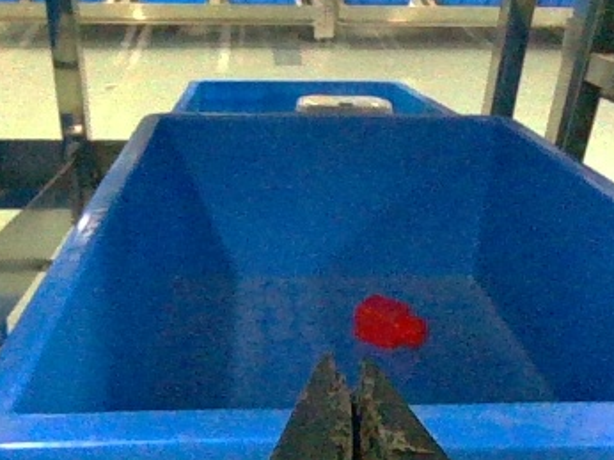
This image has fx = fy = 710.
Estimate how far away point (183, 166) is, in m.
0.687
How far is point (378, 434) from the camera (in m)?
0.081
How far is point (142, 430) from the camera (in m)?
0.236
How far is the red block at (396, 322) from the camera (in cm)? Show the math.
True size ≈ 6.4 cm
Endpoints: (352, 322), (426, 322)
Size in the image = 426 − 352 = 74 px
Distance from the camera = focal length × true size / size in the image = 710 × 6.4 / 74 = 61.4 cm
